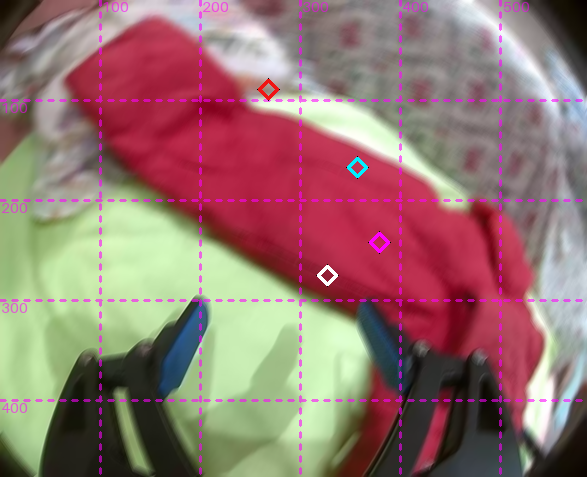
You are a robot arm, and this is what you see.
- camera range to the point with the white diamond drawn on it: 14.9 cm
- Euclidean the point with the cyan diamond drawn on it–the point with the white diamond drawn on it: 10.9 cm
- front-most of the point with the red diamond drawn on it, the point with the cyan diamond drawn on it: the point with the cyan diamond drawn on it
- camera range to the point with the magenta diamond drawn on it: 16.2 cm
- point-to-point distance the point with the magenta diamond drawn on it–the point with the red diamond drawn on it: 23.9 cm
